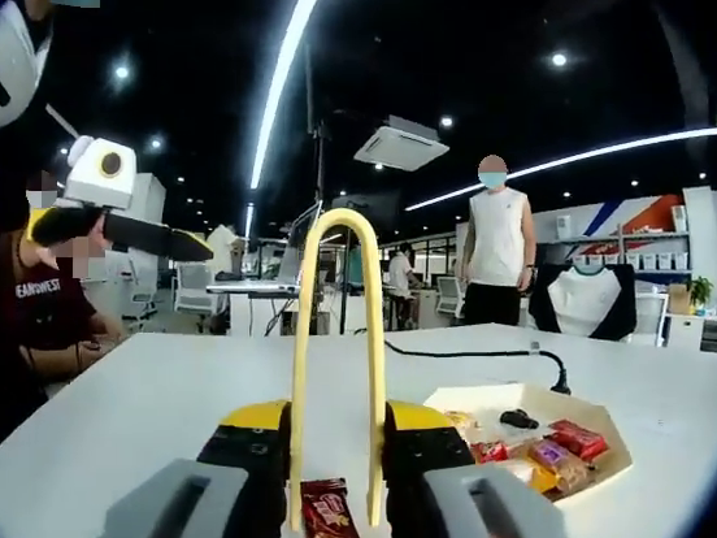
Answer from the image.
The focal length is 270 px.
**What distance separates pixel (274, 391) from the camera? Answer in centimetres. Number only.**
30.6

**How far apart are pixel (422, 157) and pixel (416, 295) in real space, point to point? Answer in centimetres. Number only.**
221.1

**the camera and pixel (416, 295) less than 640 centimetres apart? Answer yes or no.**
yes

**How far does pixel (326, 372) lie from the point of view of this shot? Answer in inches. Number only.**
15.7

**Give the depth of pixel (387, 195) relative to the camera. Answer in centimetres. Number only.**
197.5

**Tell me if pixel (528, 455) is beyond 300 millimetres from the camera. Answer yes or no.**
no

